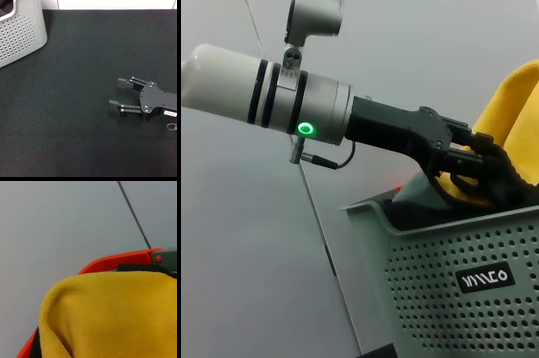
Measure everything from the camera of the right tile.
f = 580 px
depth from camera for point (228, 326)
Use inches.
27.9 in.
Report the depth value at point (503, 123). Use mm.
649 mm.
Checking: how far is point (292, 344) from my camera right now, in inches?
28.5 in.
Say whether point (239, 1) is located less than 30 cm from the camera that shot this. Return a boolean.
False
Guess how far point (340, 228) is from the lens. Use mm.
742 mm.
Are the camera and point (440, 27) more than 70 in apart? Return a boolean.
False
